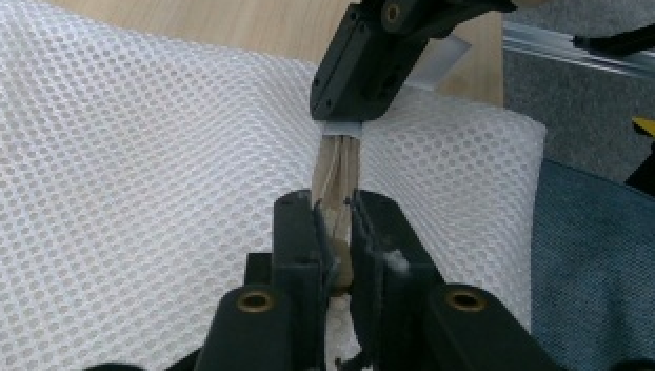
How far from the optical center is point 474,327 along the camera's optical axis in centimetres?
6.5

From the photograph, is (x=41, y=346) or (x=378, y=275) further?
(x=41, y=346)

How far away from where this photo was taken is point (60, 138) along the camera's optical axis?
15.1 cm

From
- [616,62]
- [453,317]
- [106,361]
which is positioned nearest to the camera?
[453,317]

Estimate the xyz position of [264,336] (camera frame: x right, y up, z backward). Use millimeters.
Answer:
(-9, -21, -62)

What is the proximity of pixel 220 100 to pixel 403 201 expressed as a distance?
7.5 cm

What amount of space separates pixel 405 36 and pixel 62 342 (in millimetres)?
130

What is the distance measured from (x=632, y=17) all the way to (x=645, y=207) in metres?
1.32

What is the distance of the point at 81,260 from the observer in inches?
5.23

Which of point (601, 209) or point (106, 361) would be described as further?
point (601, 209)

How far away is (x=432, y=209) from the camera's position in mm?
150

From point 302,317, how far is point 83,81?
136 mm

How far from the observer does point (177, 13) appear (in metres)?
0.19

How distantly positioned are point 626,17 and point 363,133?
4.690 feet

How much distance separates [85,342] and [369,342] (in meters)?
0.09

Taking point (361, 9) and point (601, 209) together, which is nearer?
point (361, 9)

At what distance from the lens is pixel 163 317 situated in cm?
12.8

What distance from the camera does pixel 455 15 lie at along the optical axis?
0.396ft

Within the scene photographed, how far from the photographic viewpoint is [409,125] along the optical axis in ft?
0.53

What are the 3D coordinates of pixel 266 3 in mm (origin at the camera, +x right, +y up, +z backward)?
(-28, 81, -204)

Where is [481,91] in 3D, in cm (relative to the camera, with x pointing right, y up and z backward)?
(6.3, 3.8, -19.3)

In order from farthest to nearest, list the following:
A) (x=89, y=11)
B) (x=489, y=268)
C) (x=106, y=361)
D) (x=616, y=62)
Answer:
(x=616, y=62), (x=89, y=11), (x=489, y=268), (x=106, y=361)

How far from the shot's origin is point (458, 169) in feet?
0.52
